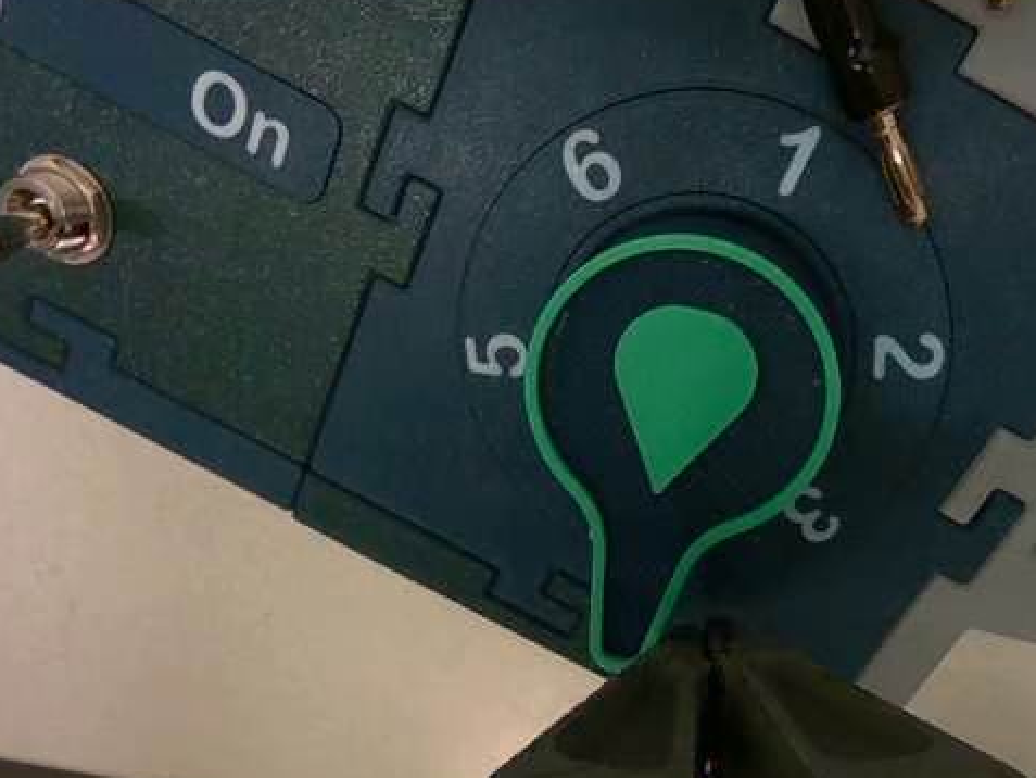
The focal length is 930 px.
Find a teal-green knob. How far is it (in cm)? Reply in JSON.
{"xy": [685, 416], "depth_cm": 12.2}
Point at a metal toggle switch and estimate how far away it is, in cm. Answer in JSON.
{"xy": [38, 214], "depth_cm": 13.9}
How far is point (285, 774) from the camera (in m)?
0.311
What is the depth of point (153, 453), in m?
0.268
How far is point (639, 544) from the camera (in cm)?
13.7
